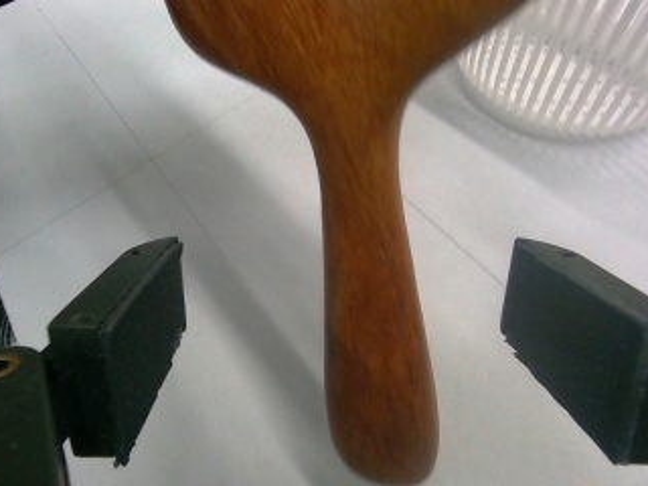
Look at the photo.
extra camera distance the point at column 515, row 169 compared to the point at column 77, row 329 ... 16.7cm
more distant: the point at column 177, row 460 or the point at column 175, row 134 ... the point at column 175, row 134
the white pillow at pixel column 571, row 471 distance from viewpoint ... can't see any white pillow
